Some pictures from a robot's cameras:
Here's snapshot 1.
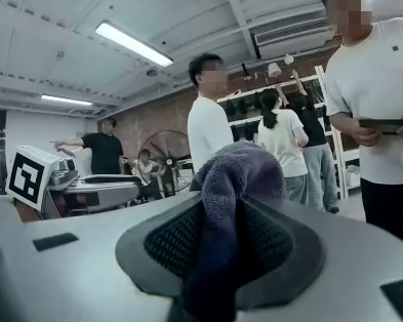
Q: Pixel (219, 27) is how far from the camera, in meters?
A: About 1.73 m from the camera.
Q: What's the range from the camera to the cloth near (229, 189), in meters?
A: 0.10 m, roughly.
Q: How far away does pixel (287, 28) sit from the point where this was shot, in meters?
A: Approximately 1.49 m.
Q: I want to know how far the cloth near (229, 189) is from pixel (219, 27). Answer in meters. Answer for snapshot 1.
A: The distance is about 2.55 m.
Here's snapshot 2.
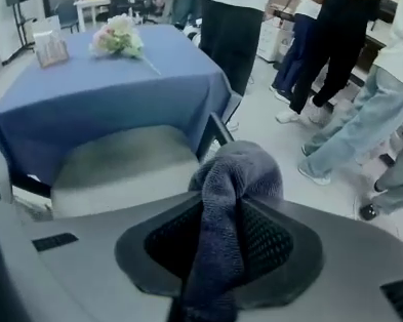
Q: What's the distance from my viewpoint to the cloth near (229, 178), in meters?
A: Roughly 0.10 m from the viewpoint.
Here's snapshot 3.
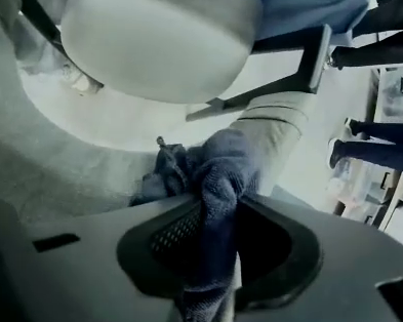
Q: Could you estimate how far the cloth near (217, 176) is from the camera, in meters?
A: It's 0.10 m away.
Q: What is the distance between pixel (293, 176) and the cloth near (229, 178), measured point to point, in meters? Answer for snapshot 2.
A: Around 1.06 m, point to point.
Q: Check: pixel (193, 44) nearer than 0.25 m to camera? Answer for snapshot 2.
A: no
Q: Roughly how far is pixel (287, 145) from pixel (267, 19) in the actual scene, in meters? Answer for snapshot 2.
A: I'd say 2.08 m.
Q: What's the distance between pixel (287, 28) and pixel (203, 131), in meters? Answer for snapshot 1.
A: Estimated: 2.23 m.
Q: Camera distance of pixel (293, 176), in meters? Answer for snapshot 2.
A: 0.96 m, roughly.
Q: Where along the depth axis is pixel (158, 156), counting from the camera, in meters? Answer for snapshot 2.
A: Somewhere near 0.45 m.
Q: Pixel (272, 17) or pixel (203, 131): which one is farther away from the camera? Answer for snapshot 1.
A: It's pixel (272, 17).
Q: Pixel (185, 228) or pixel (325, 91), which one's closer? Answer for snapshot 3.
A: Should be pixel (185, 228).
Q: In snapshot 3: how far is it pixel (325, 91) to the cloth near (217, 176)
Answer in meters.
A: About 1.29 m apart.
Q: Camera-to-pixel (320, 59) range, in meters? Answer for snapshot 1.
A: Roughly 1.89 m from the viewpoint.
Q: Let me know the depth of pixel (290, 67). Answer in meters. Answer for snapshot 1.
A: Roughly 2.18 m.
